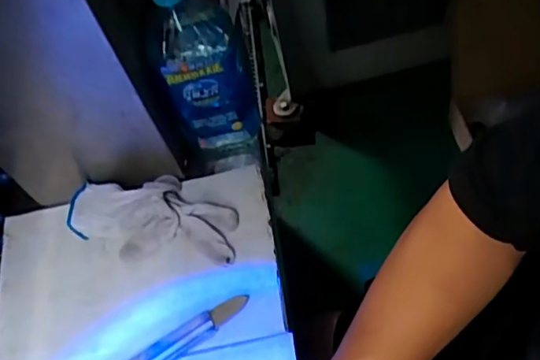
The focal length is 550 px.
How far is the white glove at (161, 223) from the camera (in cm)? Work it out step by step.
Opposite edges: (67, 217), (239, 221)
Physical size ≈ 18.1 cm
Size in the image = √((239 - 67)² + (221 - 217)²) = 172 px
Depth = focal length · physical size / size in the image = 550 · 18.1 / 172 = 57.9 cm
